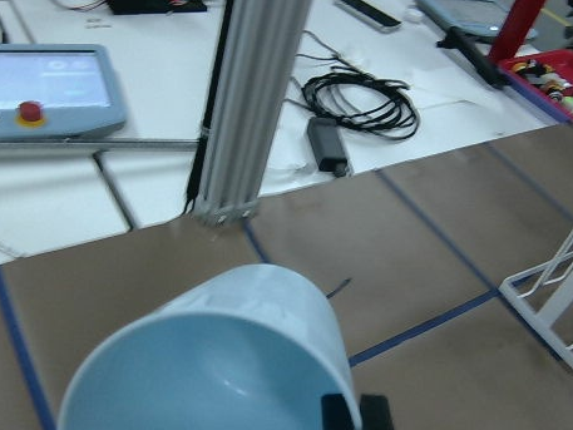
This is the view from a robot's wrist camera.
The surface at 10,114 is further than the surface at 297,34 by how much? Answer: 257 mm
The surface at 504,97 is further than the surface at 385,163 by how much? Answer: 285 mm
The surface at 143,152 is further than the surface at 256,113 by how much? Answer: 273 mm
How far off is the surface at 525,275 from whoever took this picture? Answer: 704 mm
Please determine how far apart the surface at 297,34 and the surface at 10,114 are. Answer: 452 mm
